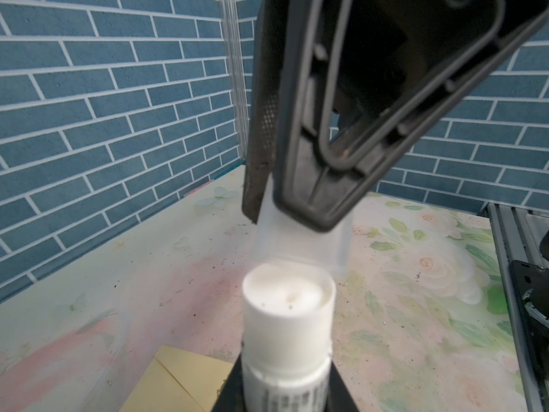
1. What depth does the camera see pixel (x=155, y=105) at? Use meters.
About 0.583m
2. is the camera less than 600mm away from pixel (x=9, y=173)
Yes
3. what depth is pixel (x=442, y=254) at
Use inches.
About 16.4in
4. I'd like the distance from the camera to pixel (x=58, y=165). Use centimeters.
About 45.4cm
